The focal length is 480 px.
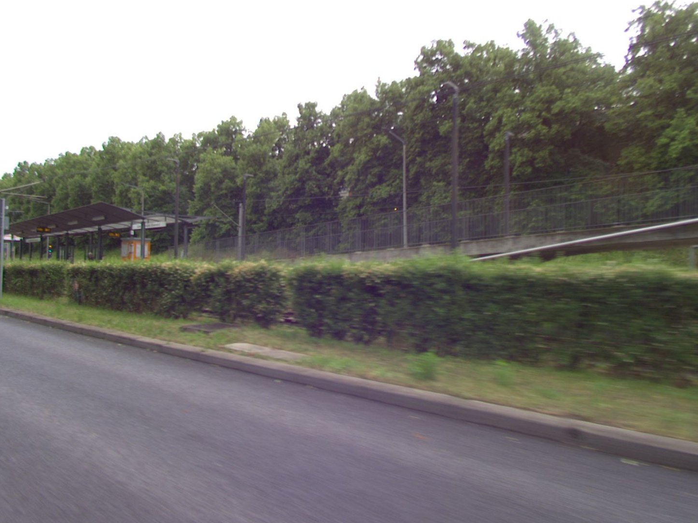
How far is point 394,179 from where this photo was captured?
137ft

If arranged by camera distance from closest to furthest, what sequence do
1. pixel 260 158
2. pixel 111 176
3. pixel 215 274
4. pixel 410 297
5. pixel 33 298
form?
pixel 410 297, pixel 215 274, pixel 33 298, pixel 260 158, pixel 111 176

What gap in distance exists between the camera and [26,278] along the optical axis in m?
17.8

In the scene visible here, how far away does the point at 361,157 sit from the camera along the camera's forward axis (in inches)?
1628

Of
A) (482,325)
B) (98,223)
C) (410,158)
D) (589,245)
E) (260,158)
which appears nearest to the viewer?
(482,325)

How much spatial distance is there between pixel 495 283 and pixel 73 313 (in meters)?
10.2

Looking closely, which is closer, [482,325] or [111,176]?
[482,325]

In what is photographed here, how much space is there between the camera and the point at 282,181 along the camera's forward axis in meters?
47.9

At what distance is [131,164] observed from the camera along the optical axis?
69.3 m

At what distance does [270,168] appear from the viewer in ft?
178

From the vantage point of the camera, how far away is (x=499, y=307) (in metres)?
6.46

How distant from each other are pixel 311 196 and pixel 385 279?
1536 inches

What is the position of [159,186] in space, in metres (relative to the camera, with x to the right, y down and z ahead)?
(-24.95, -9.64, 61.59)

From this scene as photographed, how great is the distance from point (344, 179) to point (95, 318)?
39530 mm

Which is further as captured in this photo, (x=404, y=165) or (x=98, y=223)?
(x=404, y=165)

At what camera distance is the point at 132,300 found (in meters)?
12.5

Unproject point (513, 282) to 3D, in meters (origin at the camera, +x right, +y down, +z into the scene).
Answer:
(2.09, 0.26, 6.40)

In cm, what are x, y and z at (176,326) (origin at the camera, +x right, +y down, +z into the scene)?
(-345, 127, 944)

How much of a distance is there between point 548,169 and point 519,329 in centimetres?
3188

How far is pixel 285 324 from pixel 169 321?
2.52 metres

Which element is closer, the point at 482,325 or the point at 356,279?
the point at 482,325

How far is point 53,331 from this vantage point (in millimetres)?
9663

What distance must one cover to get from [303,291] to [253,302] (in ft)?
5.08
